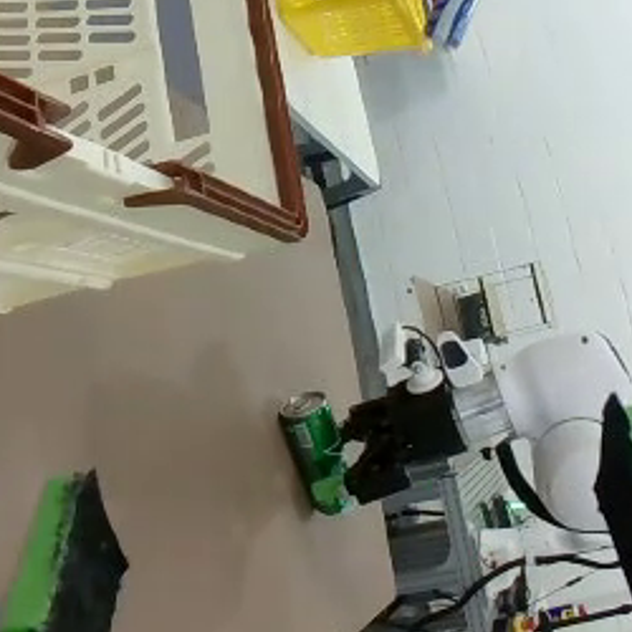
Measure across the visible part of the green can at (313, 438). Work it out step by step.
Real span ≈ 13.4 cm
Opposite edges: (297, 395), (341, 511)
Span in the image = √((341 − 297)² + (511 − 395)²) = 124 px
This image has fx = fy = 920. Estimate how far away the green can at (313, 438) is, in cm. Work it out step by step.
Distance from the camera = focal length × real span ÷ span in the image = 920 × 13.4 ÷ 124 = 99.4 cm
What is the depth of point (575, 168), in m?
4.746
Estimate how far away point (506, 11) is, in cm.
497.2
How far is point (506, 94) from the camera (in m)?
4.938
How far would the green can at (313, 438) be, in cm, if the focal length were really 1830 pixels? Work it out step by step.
Distance from the camera = focal length × real span ÷ span in the image = 1830 × 13.4 ÷ 124 = 197.8 cm
